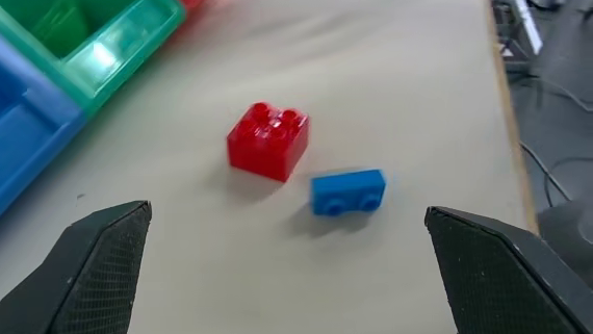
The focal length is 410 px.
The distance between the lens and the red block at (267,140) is 20 centimeters.
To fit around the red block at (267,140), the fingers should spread 4 centimeters.
